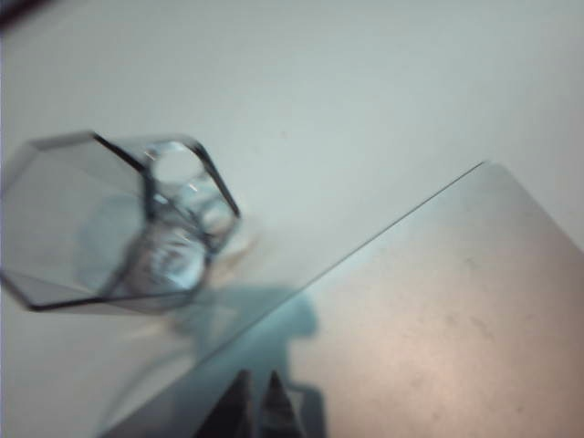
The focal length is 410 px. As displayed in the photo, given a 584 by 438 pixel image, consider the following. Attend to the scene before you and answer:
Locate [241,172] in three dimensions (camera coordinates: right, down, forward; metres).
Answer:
(-0.040, -0.033, 0.286)

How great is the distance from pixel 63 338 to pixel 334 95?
9.64 inches

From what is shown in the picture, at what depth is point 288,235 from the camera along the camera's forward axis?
270 mm

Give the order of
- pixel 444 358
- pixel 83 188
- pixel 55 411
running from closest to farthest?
1. pixel 444 358
2. pixel 55 411
3. pixel 83 188

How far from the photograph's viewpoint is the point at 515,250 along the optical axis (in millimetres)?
229

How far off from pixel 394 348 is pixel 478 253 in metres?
0.070

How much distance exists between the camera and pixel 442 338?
0.223 meters

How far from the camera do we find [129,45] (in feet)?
1.058

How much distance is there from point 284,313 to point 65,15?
11.90 inches

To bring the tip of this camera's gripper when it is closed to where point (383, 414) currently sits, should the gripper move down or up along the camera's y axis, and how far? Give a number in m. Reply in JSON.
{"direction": "down", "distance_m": 0.064}

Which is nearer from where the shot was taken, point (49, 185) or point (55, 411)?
point (55, 411)

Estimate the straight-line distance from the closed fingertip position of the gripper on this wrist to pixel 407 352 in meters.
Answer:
0.149

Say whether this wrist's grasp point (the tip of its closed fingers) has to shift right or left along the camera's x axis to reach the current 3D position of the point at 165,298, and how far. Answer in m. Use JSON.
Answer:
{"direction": "left", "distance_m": 0.078}

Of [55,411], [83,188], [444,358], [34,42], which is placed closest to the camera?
[444,358]

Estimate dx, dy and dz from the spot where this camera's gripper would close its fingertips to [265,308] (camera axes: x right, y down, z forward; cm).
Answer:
(-1.2, 1.6, 15.4)

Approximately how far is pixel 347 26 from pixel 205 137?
0.130 m

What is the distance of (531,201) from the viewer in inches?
9.24

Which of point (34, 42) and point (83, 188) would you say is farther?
point (34, 42)

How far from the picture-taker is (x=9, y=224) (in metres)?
0.300

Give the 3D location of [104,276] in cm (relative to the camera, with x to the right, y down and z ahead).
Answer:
(-13.1, 3.8, 28.0)

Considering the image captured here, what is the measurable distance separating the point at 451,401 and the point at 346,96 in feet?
0.656

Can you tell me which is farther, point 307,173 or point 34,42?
point 34,42

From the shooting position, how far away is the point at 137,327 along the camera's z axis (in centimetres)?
26.9

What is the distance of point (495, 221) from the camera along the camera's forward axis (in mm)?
234

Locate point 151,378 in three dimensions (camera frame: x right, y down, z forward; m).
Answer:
(-0.093, 0.099, 0.260)

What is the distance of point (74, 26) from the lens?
1.095 ft

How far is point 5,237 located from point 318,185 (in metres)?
0.227
